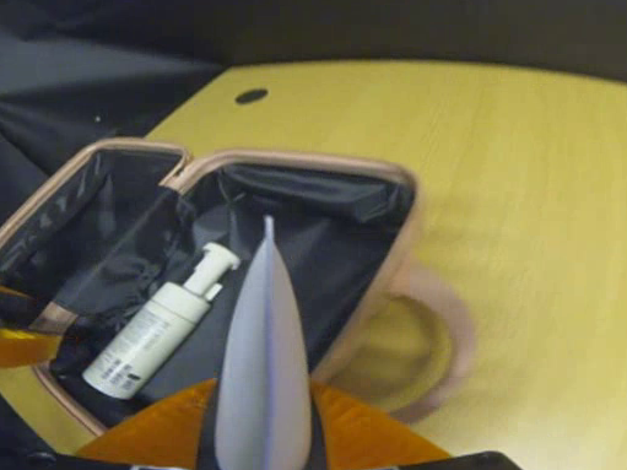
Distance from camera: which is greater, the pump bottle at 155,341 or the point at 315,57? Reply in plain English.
Comparing the pump bottle at 155,341 with the point at 315,57, the object at greater depth is the point at 315,57.
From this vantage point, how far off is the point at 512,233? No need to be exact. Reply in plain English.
Looking through the camera, the point at 512,233 is about 30 centimeters away.
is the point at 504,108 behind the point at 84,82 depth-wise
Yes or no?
no
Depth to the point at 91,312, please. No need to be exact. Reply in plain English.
The point at 91,312 sits 30 centimeters from the camera.
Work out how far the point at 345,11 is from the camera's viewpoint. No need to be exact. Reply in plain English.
The point at 345,11 sits 44 centimeters from the camera.
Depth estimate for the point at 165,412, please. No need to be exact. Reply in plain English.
The point at 165,412 lies at roughly 10 centimeters from the camera.
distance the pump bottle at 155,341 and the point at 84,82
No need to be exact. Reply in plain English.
The vector from the pump bottle at 155,341 to the point at 84,82 has a length of 58 centimeters.
